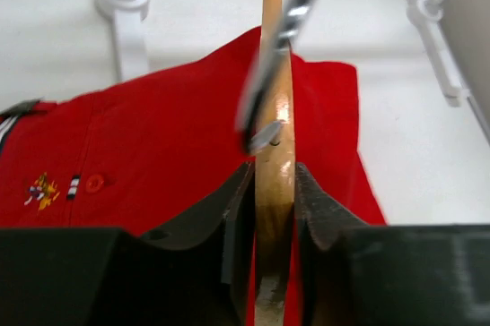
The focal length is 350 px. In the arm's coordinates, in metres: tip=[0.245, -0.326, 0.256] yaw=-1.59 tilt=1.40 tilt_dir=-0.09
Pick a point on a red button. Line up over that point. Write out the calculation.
Red button: pixel (95, 183)
Where the gripper would land: (187, 254)
Gap right in the picture ~ -0.093 m
Gap up in the picture ~ 0.052 m
Picture right, in the arm's axes = (cos(yaw), sin(yaw)) = (cos(-1.59), sin(-1.59)) = (-0.019, -1.000)
Picture up, in the arm's axes = (-sin(yaw), cos(yaw)) = (1.000, -0.019)
Move = gap right * picture right + gap up * picture up = -0.093 * (-0.019, -1.000) + 0.052 * (1.000, -0.019) = (0.054, 0.092) m
Target = tip + move = (0.245, -0.326) + (0.054, 0.092) = (0.299, -0.234) m
Length of the move = sqrt(0.054**2 + 0.092**2) = 0.107 m
Already lined up (within 0.02 m)? 0.107 >= 0.02, so no
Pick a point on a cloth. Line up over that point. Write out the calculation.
Cloth: pixel (125, 155)
Where the gripper would land: (187, 254)
Gap right in the picture ~ -0.074 m
Gap up in the picture ~ 0.081 m
Picture right, in the arm's axes = (cos(yaw), sin(yaw)) = (cos(-1.59), sin(-1.59)) = (-0.019, -1.000)
Picture up, in the arm's axes = (-sin(yaw), cos(yaw)) = (1.000, -0.019)
Move = gap right * picture right + gap up * picture up = -0.074 * (-0.019, -1.000) + 0.081 * (1.000, -0.019) = (0.082, 0.072) m
Target = tip + move = (0.245, -0.326) + (0.082, 0.072) = (0.327, -0.254) m
Length of the move = sqrt(0.082**2 + 0.072**2) = 0.109 m
Already lined up (within 0.02 m)? 0.109 >= 0.02, so no
